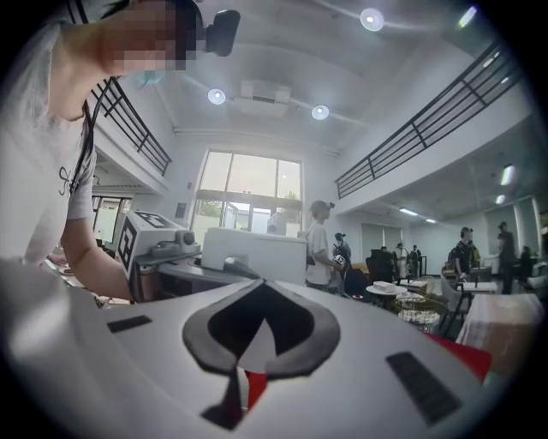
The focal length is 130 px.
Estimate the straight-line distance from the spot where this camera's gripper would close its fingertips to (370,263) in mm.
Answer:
2812

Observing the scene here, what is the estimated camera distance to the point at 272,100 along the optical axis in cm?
319.8

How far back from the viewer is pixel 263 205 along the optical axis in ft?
14.98

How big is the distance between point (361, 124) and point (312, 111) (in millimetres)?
1887

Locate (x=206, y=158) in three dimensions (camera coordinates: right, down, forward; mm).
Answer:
(-2526, -2272, 4397)

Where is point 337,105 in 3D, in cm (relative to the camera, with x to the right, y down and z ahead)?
(216.0, -371.2, 324.2)

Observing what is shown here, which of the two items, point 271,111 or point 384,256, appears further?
point 271,111

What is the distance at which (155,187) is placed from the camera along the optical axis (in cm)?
320.7

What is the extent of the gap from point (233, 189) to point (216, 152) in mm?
1807

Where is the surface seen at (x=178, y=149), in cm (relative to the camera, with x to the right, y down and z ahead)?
(-368.3, -265.5, 406.3)

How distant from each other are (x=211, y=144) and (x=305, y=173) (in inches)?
153.67

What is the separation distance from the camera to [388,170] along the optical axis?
2.74 m

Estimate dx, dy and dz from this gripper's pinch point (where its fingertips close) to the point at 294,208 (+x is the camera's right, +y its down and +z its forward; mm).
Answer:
(795, -378, 4632)

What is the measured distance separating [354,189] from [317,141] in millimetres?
2536

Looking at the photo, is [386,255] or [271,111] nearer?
[386,255]

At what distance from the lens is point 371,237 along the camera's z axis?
4.44 meters

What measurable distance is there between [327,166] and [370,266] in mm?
4432

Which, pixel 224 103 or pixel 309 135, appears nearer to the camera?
pixel 224 103

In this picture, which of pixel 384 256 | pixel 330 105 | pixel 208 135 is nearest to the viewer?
pixel 384 256

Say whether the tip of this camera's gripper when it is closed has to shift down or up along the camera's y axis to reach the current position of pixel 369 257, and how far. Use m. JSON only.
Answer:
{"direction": "down", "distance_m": 0.722}

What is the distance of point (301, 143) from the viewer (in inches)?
189.69

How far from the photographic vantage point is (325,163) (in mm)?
5167

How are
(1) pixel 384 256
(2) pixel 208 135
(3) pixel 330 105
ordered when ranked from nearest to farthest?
(1) pixel 384 256 → (3) pixel 330 105 → (2) pixel 208 135

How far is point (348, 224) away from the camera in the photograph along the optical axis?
463.5 centimetres

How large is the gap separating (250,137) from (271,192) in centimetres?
237.1

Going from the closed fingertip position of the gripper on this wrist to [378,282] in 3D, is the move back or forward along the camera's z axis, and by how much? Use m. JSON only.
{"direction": "forward", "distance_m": 1.281}

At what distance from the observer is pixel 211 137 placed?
4424 millimetres
